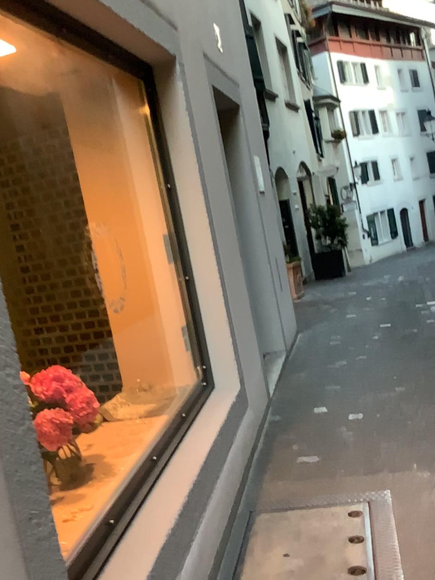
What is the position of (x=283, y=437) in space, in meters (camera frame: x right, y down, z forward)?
(0.37, 0.82, 4.14)

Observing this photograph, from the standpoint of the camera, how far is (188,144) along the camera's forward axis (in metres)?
3.83

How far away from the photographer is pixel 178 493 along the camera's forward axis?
2608mm

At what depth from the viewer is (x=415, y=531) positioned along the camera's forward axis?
2.77 m

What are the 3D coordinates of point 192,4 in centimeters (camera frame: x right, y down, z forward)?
(-15, -171, 447)

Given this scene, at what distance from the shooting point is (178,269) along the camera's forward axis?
153 inches

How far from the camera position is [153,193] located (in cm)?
383

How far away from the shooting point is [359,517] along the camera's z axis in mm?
2965

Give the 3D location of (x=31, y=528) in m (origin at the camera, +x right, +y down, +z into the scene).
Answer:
(-0.36, 0.47, 1.42)

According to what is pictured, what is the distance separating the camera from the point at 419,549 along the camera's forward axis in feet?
8.64

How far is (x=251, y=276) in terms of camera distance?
16.1 feet

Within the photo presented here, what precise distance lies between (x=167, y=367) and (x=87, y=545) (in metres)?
1.80

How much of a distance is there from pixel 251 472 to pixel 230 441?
12.0 inches

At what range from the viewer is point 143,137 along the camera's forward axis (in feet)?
12.4
